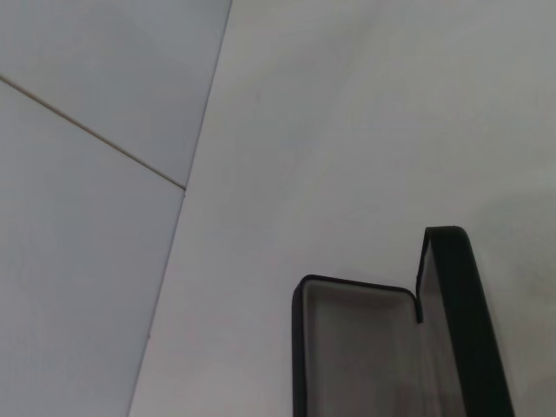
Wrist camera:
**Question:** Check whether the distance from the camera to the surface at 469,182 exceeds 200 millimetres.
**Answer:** Yes.

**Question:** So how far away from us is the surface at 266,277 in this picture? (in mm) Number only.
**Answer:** 374

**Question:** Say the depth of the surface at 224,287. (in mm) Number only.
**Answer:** 401

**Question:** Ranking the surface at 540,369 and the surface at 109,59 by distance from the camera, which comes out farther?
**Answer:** surface at 109,59

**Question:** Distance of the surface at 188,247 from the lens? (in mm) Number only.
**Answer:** 458

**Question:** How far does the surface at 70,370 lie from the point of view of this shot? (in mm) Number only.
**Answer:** 382

